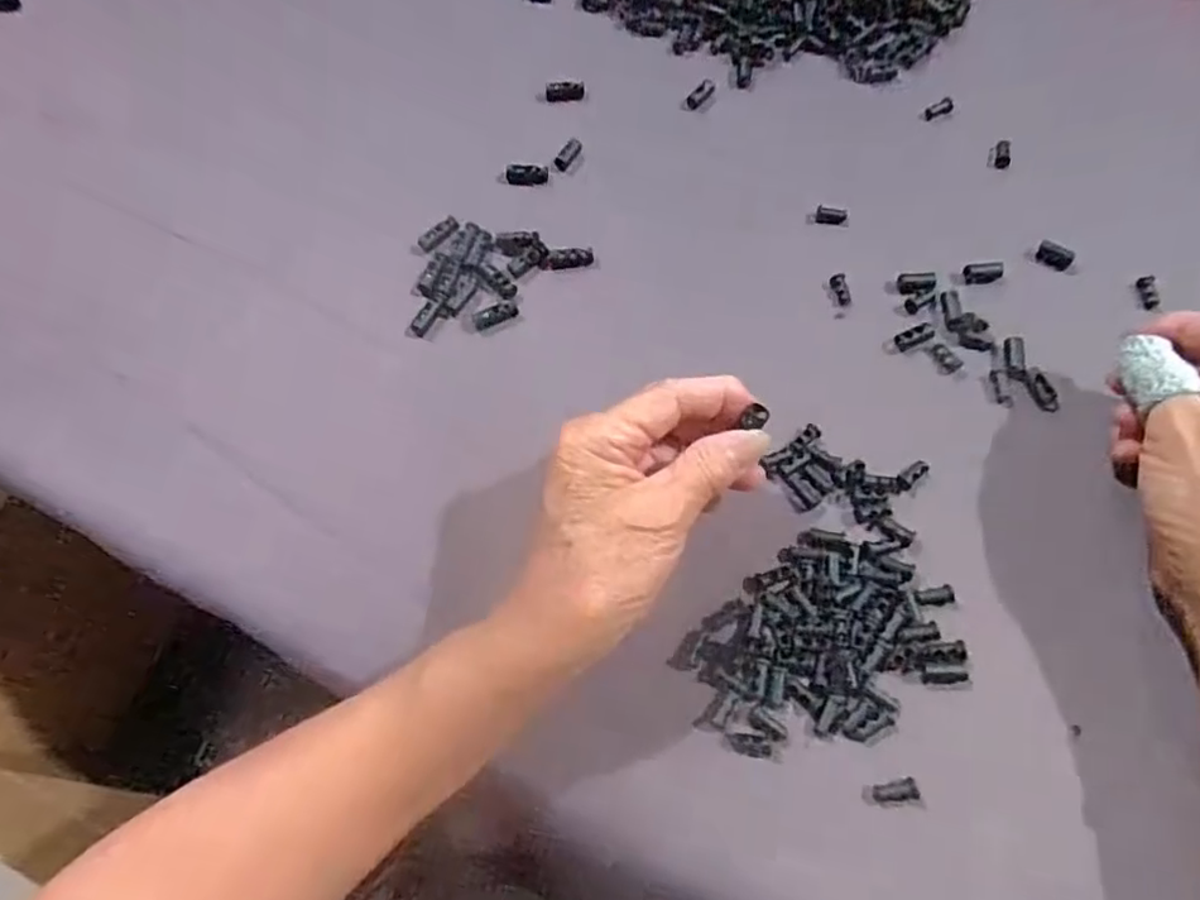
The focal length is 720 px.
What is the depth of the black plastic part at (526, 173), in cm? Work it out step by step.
Opposite edges: (503, 174), (549, 176)
Real span ≈ 2.7 cm
Span in pixels = √((549 - 503)² + (176 - 174)²) = 46 px
Depth = focal length × real span / span in pixels = 720 × 2.7 / 46 = 42.3 cm
